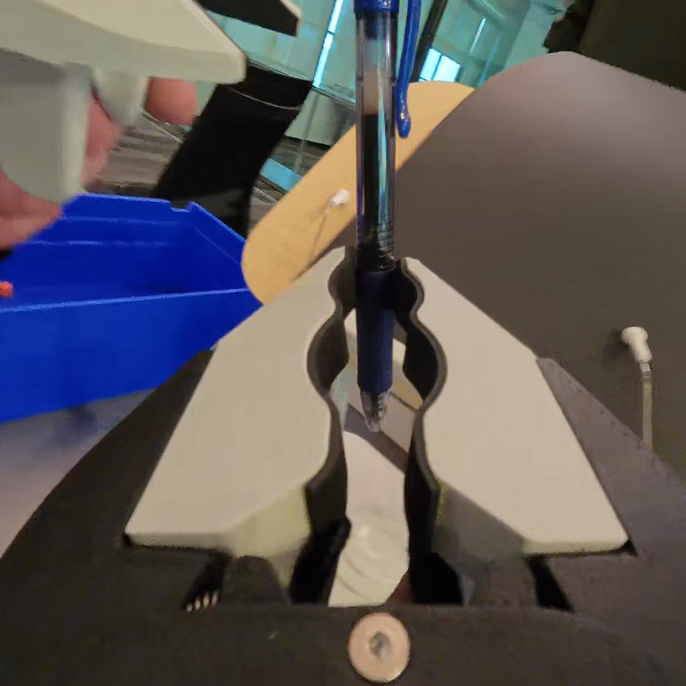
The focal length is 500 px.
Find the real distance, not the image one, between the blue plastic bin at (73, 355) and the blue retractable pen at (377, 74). 339 mm
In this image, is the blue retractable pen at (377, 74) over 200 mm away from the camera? no
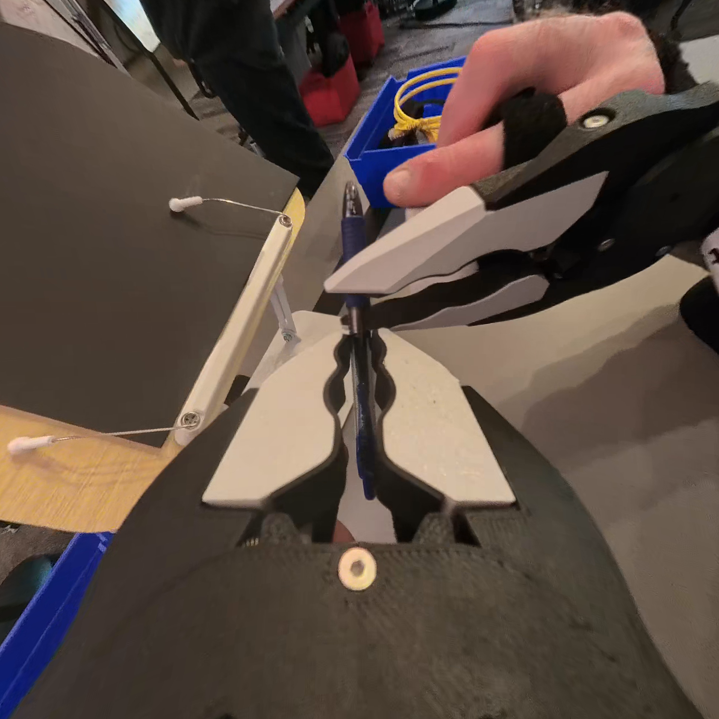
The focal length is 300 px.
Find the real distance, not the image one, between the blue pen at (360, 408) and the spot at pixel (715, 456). 305 mm
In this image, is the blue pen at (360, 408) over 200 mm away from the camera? no
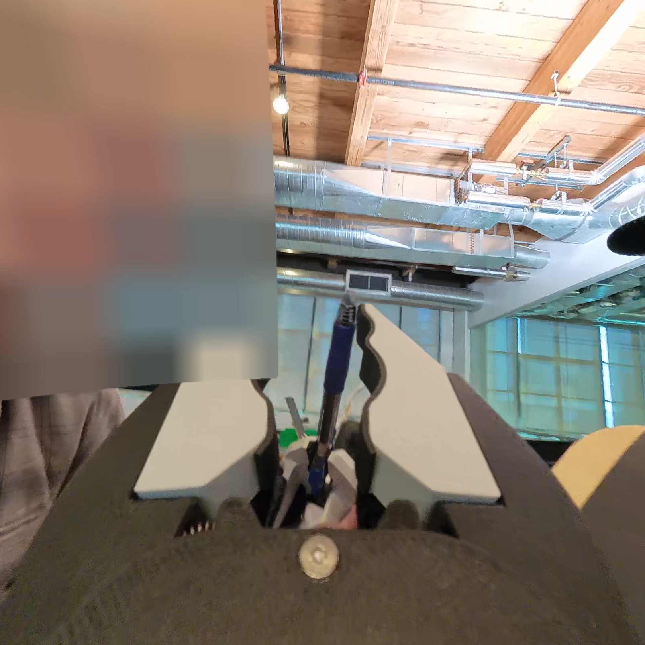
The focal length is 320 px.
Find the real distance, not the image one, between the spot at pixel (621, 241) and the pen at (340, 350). 2005 mm
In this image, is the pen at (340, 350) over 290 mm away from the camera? no
